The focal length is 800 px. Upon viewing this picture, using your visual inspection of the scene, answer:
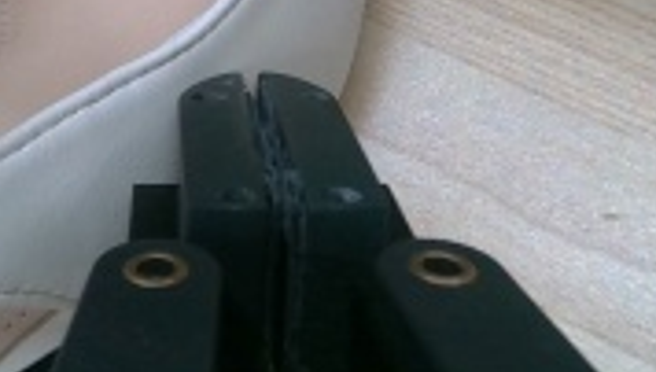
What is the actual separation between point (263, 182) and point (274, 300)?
0.01 m

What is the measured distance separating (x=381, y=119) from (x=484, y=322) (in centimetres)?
7.6

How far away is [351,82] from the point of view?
0.14m

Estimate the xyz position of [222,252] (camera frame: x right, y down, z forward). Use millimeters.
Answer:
(-10, 6, 79)

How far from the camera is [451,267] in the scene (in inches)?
3.04

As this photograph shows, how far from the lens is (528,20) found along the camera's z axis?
14.2 centimetres

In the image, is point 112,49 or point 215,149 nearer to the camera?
point 215,149

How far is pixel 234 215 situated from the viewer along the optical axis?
0.08 meters

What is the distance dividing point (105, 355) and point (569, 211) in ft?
0.30

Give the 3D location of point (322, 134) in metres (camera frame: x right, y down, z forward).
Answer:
(-0.001, -0.006, 0.092)

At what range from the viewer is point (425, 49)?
0.470 ft

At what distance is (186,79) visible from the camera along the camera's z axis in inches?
4.00

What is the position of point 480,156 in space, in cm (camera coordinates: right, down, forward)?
(2.4, -0.5, 13.7)

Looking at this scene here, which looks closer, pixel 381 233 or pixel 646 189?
pixel 381 233

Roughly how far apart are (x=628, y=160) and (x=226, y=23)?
0.07 meters

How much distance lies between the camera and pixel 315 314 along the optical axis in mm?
80

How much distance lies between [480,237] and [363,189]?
56mm

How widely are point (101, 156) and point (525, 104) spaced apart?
7.4 cm

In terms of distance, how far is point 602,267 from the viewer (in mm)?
131

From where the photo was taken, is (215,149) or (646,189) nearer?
(215,149)

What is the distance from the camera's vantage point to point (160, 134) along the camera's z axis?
9.9cm
